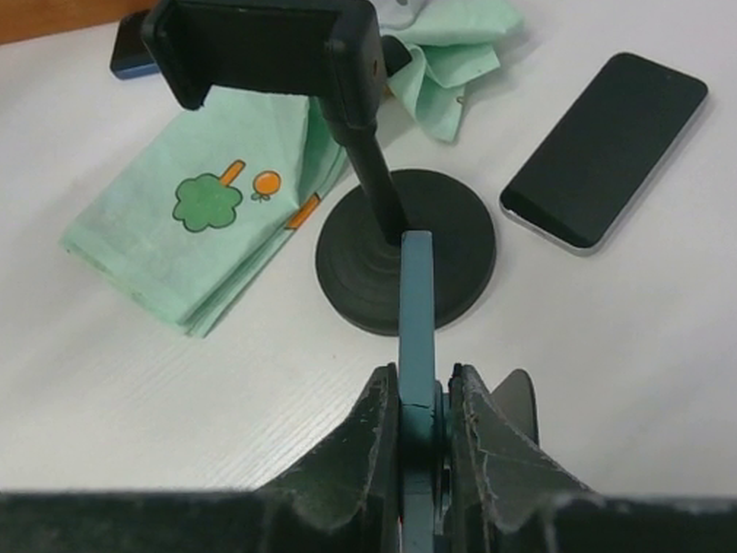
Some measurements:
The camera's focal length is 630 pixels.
what depth is the black phone seen at (604, 152) at
Measure in millimetres.
=> 386 mm
how far away is the point at (242, 191) from the camera in this shot
Measure in millimetres.
=> 447 mm
Based on this photo, what's the distance between the black phone seen at (604, 152) and the point at (82, 223), in millimetres?
=> 359 mm
I'm trying to tell which is farther from the camera, the point at (314, 526) or the point at (365, 234).
=> the point at (365, 234)
